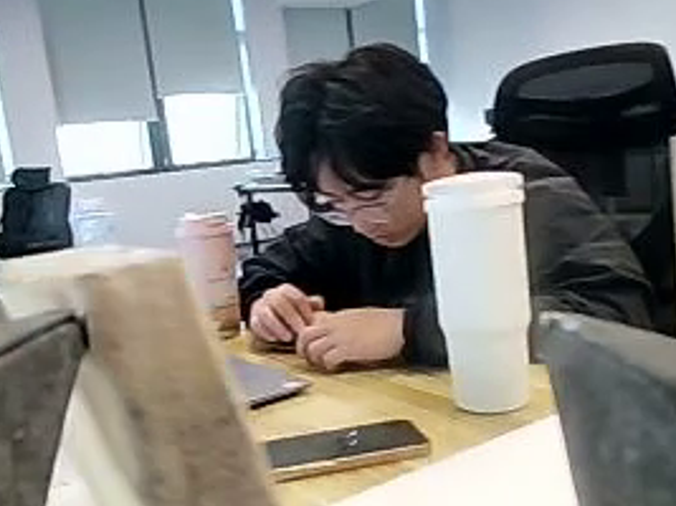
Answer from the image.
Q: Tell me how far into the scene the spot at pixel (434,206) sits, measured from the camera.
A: I'd estimate 0.641 meters.
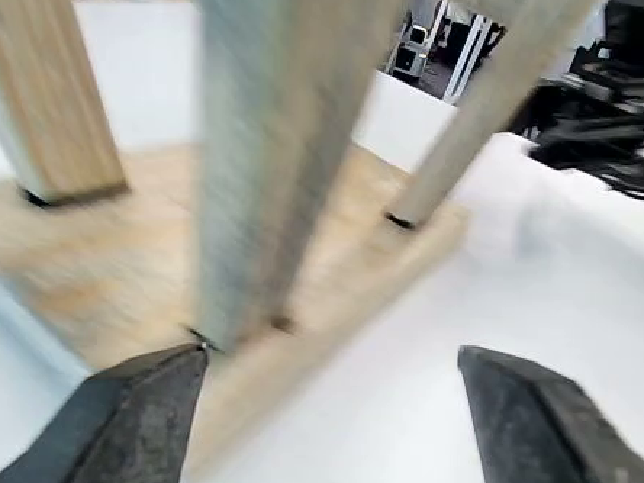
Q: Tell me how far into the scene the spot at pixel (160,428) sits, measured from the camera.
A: I'd estimate 0.072 meters.
